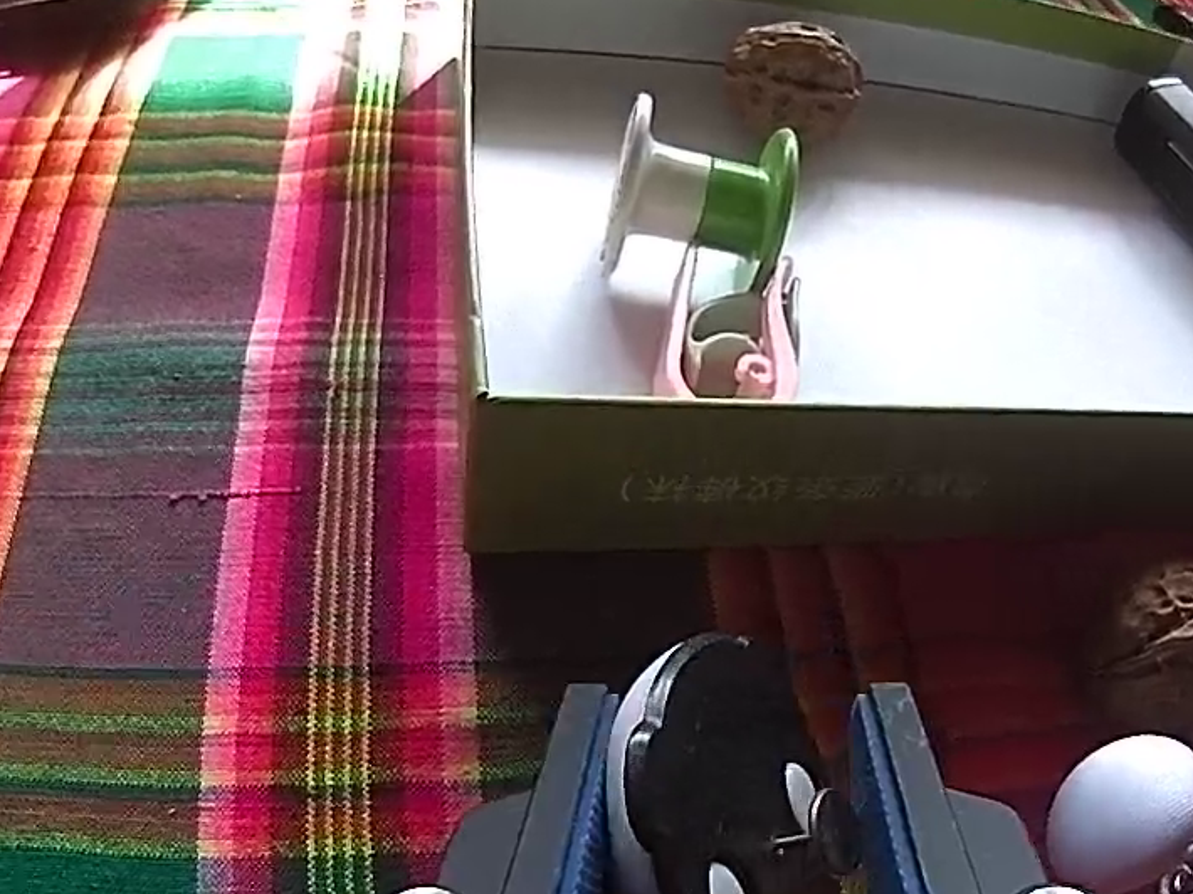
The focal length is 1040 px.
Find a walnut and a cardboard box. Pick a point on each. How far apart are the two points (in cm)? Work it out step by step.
Walnut: pixel (793, 71), depth ≈ 22.2 cm
Cardboard box: pixel (1017, 352), depth ≈ 21.4 cm
Gap across the image ≈ 7.9 cm
Depth gap = 22.2 - 21.4 = 0.8 cm
Distance = √(gap across the image² + depth gap²) = √(7.9² + 0.8²) = 7.9 cm
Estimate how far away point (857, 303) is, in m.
0.210
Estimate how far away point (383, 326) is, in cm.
17.8
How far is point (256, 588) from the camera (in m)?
0.142
